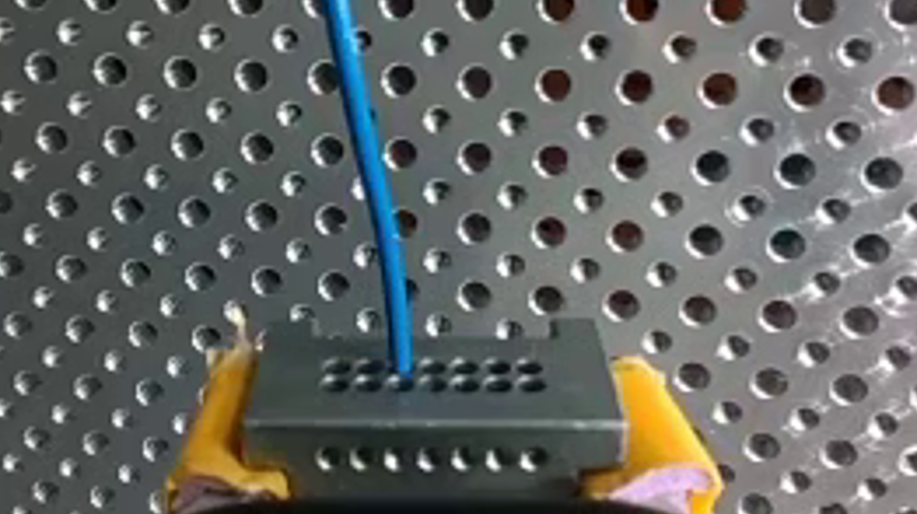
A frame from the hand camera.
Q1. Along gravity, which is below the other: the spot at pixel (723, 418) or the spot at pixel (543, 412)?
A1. It's the spot at pixel (723, 418).

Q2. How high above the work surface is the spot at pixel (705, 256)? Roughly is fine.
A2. It's 0 centimetres up.

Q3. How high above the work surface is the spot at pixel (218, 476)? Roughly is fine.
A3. Its height is 18 centimetres.

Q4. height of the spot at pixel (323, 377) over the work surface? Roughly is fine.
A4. Its height is 16 centimetres.

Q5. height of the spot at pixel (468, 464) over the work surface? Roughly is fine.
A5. It's 17 centimetres up.

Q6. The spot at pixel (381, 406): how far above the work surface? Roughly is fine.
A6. Its height is 17 centimetres.

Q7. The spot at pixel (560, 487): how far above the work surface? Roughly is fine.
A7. It's 17 centimetres up.

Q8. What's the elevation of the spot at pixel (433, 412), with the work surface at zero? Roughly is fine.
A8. Its height is 17 centimetres.

